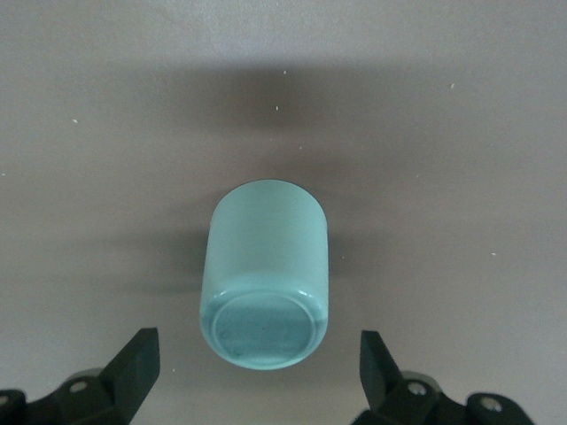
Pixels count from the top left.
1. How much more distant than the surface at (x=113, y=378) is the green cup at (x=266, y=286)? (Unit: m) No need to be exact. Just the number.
0.02
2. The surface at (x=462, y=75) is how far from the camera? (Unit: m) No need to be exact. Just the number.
0.18
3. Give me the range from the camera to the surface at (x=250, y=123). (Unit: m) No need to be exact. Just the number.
0.19
